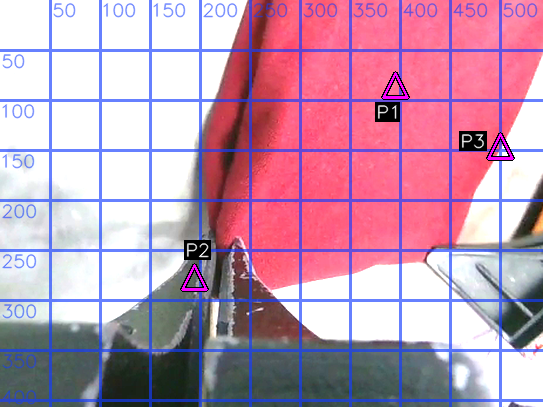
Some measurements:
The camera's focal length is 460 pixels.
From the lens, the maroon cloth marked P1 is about 216mm away.
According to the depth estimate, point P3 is 348mm from the camera.
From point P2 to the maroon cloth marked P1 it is 152mm.
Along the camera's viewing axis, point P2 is 105mm out.
